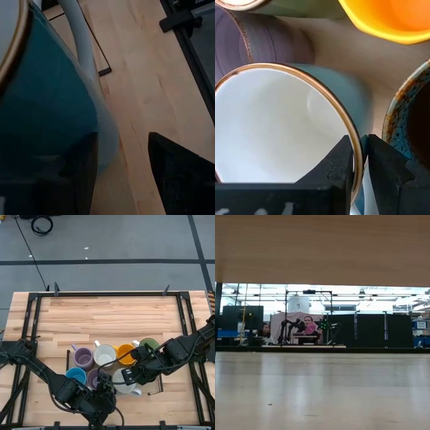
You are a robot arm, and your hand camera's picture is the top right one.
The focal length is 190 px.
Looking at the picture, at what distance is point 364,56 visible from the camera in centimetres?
20.5

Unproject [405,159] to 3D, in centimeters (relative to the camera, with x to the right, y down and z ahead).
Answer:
(3.2, 2.0, 7.0)

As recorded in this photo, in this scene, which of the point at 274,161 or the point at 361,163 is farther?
the point at 274,161

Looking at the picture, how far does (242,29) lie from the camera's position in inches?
5.83

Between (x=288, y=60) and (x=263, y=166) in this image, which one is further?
(x=288, y=60)

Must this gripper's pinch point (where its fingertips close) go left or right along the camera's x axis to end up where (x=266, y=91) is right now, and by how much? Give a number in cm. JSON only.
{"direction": "left", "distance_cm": 5.9}

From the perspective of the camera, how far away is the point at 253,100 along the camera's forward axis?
0.440 feet

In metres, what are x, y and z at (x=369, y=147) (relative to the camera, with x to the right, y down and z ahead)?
(0.023, 0.019, 0.092)

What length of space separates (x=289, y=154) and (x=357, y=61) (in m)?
0.123

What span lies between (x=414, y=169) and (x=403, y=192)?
1.2 cm

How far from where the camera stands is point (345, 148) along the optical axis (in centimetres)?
8.5

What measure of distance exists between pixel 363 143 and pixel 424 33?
0.199 ft

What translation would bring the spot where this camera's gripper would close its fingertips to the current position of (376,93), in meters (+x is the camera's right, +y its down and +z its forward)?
(0.037, -0.034, 0.099)

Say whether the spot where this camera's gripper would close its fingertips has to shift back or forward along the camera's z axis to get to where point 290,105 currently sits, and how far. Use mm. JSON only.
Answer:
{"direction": "forward", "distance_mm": 40}

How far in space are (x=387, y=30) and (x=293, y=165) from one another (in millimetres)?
110

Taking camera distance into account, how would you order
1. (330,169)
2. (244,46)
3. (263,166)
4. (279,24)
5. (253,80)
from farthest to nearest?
1. (244,46)
2. (279,24)
3. (263,166)
4. (253,80)
5. (330,169)

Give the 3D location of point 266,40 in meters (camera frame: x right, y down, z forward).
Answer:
(-0.046, -0.056, 0.166)

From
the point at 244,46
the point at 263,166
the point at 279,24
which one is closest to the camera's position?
the point at 263,166

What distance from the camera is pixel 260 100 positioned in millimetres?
136

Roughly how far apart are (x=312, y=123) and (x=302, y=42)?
0.107m

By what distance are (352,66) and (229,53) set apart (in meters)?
0.130

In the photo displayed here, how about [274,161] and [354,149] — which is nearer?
[354,149]

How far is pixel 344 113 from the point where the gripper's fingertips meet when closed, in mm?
31

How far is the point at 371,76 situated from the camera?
8.07 inches

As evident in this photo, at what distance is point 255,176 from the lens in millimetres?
138

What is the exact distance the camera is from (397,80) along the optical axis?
190 mm

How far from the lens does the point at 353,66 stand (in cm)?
21.4
